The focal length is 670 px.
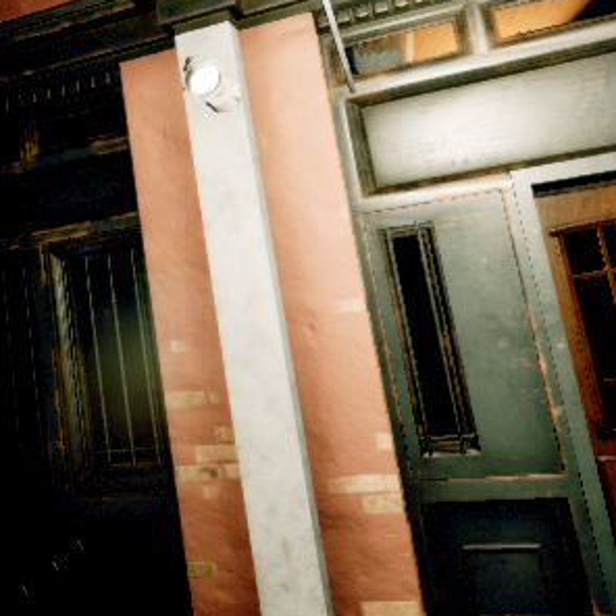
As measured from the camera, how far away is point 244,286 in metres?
3.16

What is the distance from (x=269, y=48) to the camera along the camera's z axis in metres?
3.22

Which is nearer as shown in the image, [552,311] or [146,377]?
[552,311]

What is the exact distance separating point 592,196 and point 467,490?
199cm

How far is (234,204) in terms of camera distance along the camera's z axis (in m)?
3.14

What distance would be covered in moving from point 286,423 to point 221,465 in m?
0.46

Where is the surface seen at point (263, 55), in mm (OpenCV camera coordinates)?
(-222, -1286, 3228)

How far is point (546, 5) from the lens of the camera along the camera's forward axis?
3201mm

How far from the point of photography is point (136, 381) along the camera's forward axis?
375 cm

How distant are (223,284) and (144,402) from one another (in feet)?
3.26

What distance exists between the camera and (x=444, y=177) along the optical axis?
3.33 meters

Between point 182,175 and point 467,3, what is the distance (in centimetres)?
163

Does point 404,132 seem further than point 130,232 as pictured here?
No

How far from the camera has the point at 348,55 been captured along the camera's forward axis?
3346mm

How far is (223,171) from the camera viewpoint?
10.3ft

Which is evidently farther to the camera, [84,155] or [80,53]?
[84,155]

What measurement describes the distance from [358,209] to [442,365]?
33.4 inches

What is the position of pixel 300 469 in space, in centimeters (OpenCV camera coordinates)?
(-6, 68, 318)

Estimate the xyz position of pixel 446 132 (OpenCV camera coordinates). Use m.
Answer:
(0.66, -0.88, 3.33)

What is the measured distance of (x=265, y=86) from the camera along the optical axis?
3238mm

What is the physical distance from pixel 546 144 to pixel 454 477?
5.21ft

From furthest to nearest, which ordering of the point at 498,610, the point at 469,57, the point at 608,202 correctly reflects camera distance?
the point at 608,202 → the point at 498,610 → the point at 469,57

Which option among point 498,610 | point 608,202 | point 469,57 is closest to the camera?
point 469,57
